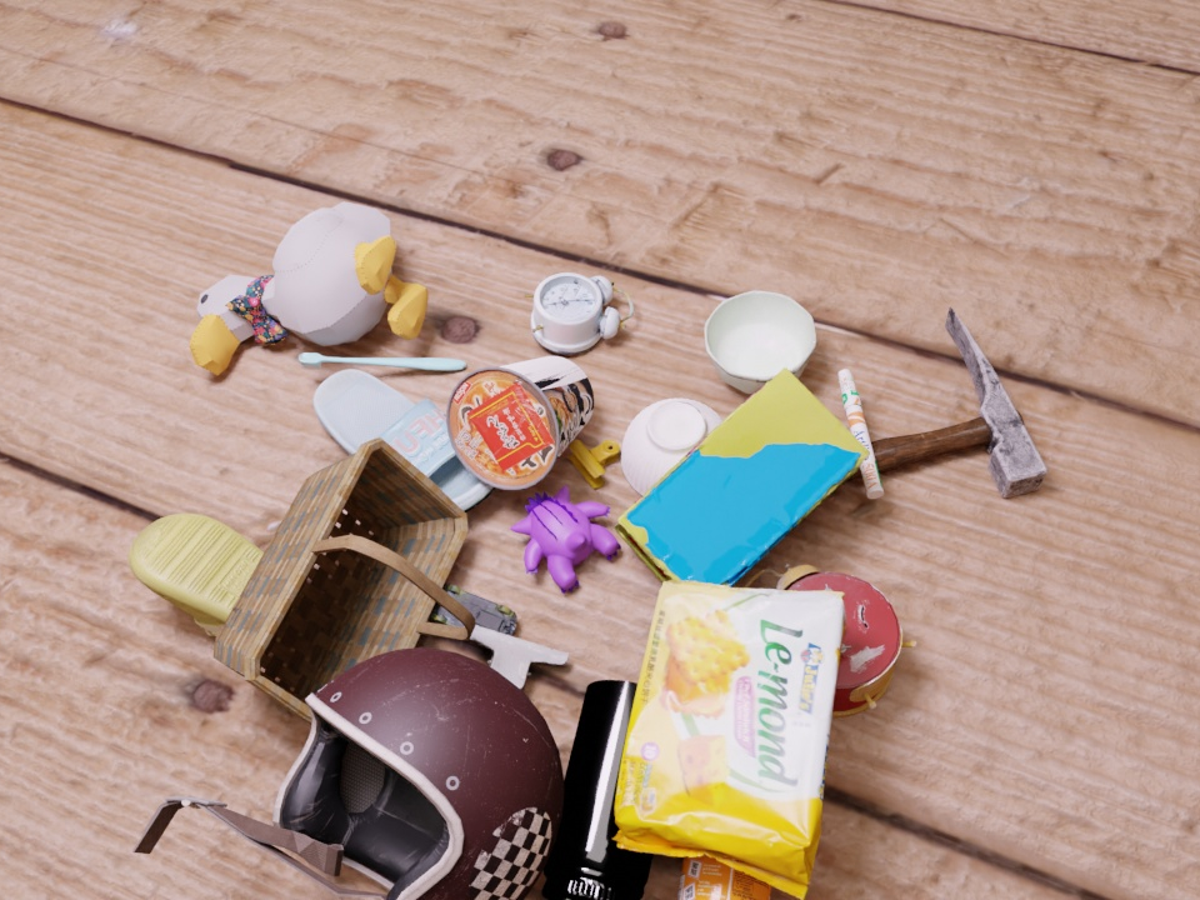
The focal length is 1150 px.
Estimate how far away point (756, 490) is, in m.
1.04
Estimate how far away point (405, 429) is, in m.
1.15
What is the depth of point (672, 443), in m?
1.13
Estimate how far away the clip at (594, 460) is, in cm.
118.2
